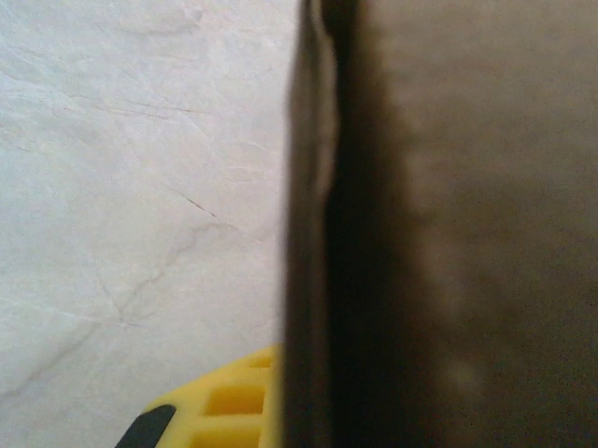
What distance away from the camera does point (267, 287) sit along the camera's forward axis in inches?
8.10

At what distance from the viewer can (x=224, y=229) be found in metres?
0.20

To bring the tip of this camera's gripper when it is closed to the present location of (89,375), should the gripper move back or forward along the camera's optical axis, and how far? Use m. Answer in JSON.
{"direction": "forward", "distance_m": 0.052}

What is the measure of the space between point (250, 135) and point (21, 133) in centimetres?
12.1

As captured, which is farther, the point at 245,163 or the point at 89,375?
the point at 245,163

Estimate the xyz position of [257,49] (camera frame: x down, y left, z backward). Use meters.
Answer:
(-0.128, 0.026, -0.265)

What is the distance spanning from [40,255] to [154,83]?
11.1cm

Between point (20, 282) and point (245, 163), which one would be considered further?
point (245, 163)

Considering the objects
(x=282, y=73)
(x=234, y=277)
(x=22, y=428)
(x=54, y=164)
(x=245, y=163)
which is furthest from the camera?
(x=282, y=73)

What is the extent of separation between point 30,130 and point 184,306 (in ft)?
0.34

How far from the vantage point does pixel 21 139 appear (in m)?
0.16

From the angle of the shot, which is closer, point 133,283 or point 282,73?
point 133,283

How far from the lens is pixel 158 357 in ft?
0.53

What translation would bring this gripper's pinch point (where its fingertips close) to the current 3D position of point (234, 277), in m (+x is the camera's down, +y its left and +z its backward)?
(-0.007, 0.033, -0.103)

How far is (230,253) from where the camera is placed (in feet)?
0.65

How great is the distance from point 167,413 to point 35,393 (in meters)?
0.11

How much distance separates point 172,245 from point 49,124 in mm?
77

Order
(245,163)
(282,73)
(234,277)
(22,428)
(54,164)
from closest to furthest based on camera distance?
1. (22,428)
2. (54,164)
3. (234,277)
4. (245,163)
5. (282,73)

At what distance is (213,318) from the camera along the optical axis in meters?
0.18

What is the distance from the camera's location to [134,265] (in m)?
0.17

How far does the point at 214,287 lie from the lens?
18.7 centimetres

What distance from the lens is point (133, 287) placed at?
0.17 m

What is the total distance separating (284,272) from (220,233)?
4.5cm

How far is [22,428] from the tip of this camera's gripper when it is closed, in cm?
10.9

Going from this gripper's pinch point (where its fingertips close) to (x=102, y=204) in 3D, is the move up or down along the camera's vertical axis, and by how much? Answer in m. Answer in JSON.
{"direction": "up", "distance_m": 0.045}

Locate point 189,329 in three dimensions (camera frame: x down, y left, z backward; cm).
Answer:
(4.9, 4.9, -17.3)

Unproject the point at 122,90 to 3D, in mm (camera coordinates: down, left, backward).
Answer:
(-72, 90, -193)
